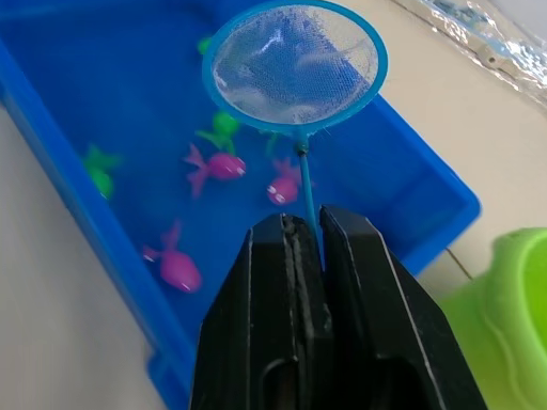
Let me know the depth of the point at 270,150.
Around 283 mm
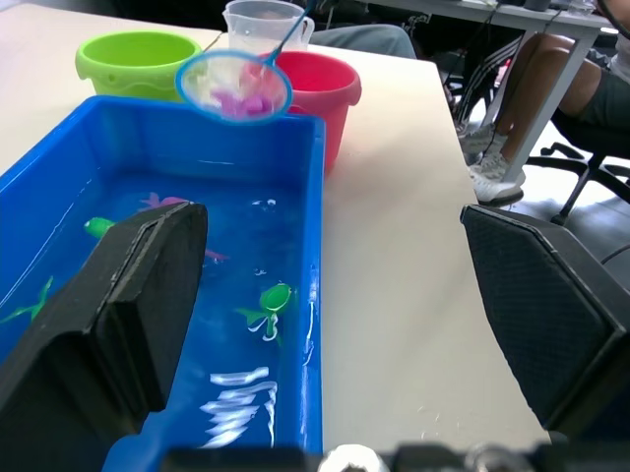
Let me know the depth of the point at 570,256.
Around 65 mm
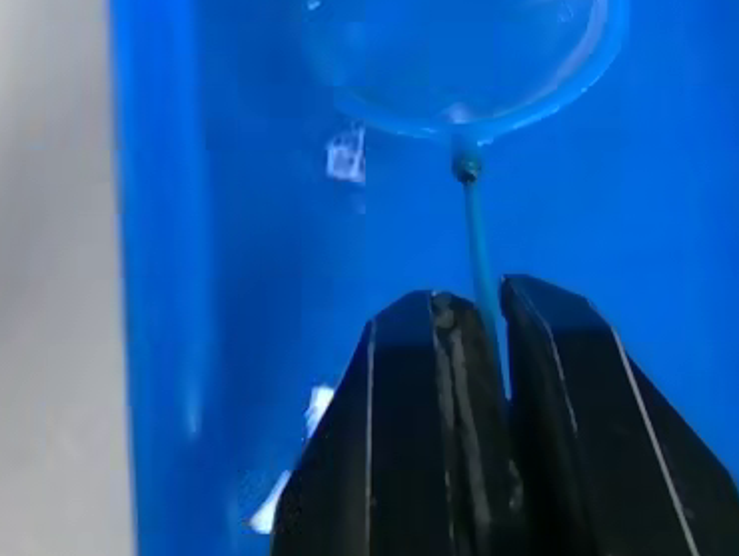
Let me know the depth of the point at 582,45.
Around 163 mm
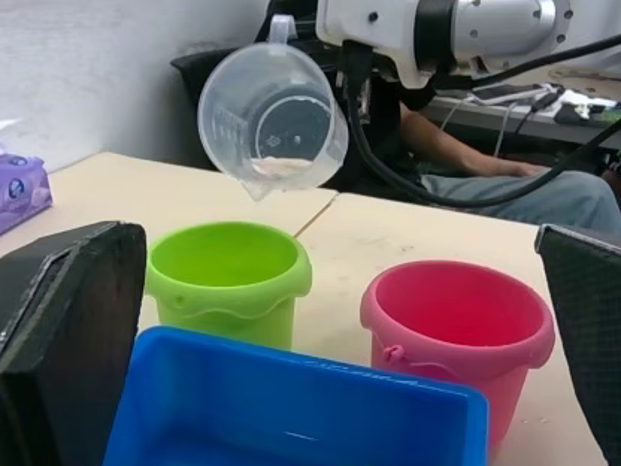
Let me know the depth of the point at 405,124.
Around 1077 mm
